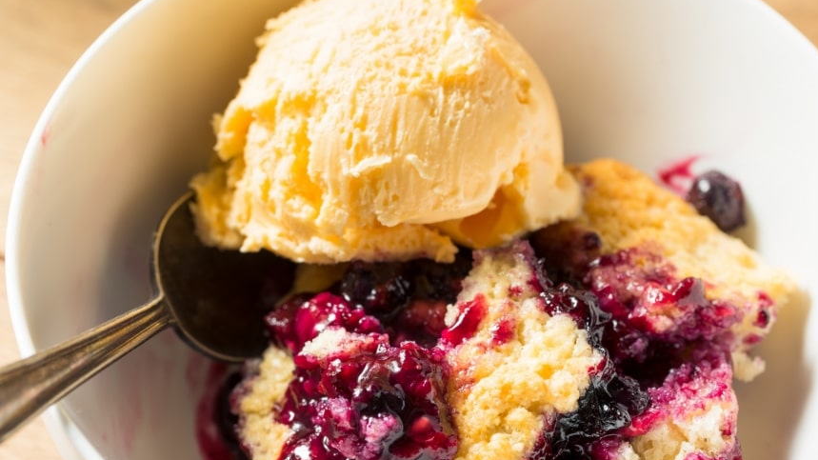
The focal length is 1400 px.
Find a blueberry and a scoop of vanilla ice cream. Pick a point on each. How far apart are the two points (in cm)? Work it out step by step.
Blueberry: pixel (719, 199), depth ≈ 23.8 cm
Scoop of vanilla ice cream: pixel (385, 130), depth ≈ 21.3 cm
Offset across the image ≈ 5.5 cm
Depth offset = 23.8 - 21.3 = 2.5 cm
Straight-line distance = √(offset across the image² + depth offset²) = √(5.5² + 2.5²) = 6.0 cm
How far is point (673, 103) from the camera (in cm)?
24.8
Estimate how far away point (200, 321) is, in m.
0.226
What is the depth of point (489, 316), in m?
0.210
